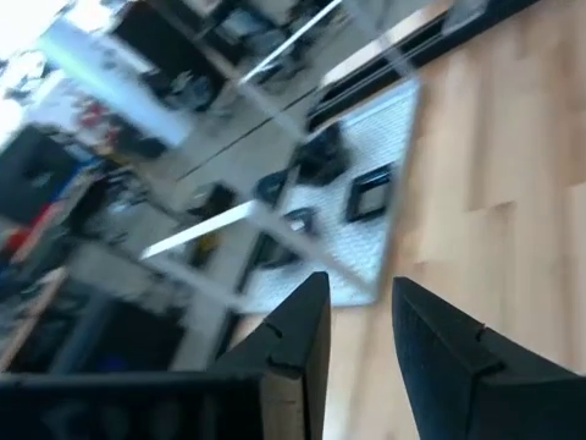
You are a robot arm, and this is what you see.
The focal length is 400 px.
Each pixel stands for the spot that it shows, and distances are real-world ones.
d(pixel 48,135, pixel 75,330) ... 1.36m.
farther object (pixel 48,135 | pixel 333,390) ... Pixel 48,135.
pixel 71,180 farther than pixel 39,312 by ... 0.45m.
